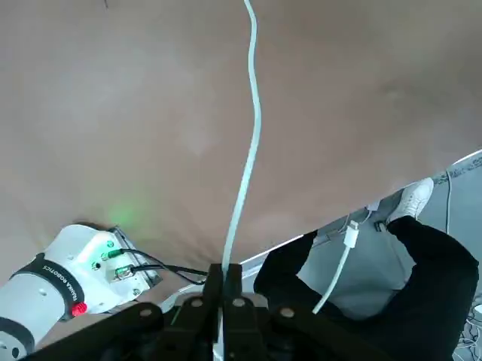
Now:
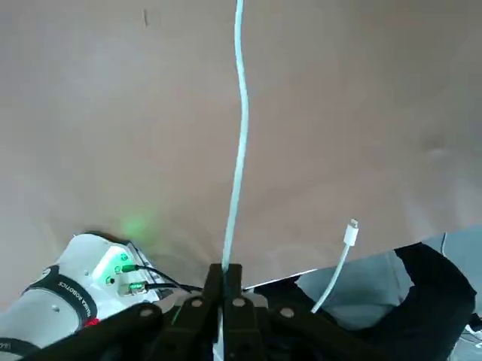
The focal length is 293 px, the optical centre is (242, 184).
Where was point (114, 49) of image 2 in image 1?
[82, 34]
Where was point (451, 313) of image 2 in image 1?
[454, 286]
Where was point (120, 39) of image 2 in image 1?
[86, 24]
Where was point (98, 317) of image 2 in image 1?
[86, 303]
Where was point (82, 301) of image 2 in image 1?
[67, 283]
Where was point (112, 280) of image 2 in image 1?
[98, 265]
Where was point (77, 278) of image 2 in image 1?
[62, 263]
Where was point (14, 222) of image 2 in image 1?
[6, 221]
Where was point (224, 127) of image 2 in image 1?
[190, 98]
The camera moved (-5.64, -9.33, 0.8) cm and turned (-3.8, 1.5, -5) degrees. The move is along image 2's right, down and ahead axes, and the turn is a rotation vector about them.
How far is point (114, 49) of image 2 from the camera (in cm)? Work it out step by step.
Match in image 1: (82, 34)
Lens distortion: small
With the camera's turn undone = (82, 34) rotated by (3.8, -1.5, 5) degrees = (81, -9)
Shift in y = -9 - 49 = -58 px
Pixels from centre = -9 - 184 = -193 px
Depth = (focal length * move down - pixels from centre * move ahead) / shift = (293 * (-9.33) - (-193) * 0.8) / (-58) = (-2733.69 - (-154.4)) / (-58) = -2579.29 / (-58) = 44.5 cm
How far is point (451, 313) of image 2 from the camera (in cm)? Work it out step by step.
Match in image 1: (454, 286)
Lens distortion: small
With the camera's turn undone = (454, 286) rotated by (3.8, -1.5, 5) degrees = (430, 280)
Shift in y = 280 - 313 = -33 px
Pixels from centre = 280 - 184 = 96 px
Depth = (focal length * move down - pixels from centre * move ahead) / shift = (293 * (-9.33) - 96 * 0.8) / (-33) = (-2733.69 - 76.8) / (-33) = -2810.49 / (-33) = 85.2 cm
